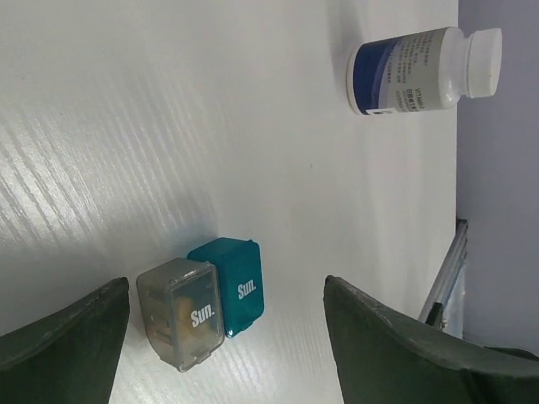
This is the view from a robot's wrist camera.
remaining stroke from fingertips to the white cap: 0.151 meters.
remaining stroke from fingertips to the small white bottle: 0.159 meters.
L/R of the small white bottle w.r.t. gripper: Right.
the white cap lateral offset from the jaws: 0.156 meters right.
